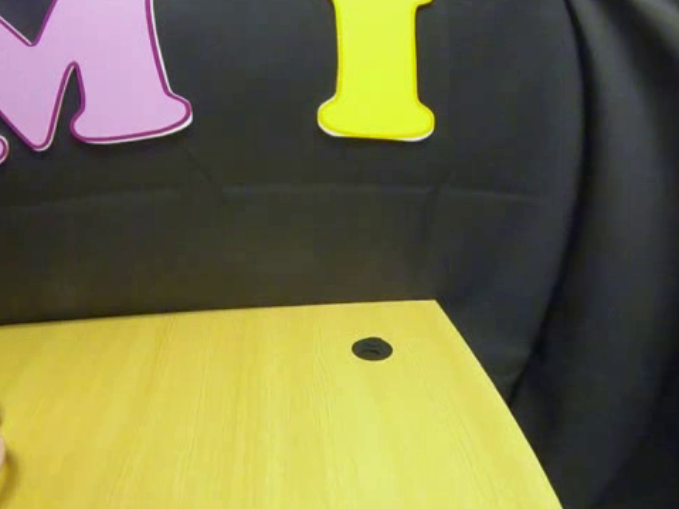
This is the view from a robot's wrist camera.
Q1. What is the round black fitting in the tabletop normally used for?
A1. Passing cables through the desk

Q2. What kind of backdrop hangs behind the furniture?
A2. Black fabric

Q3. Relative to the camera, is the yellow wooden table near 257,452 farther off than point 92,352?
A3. no

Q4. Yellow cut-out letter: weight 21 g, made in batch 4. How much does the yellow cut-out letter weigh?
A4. The yellow cut-out letter weighs 21 g.

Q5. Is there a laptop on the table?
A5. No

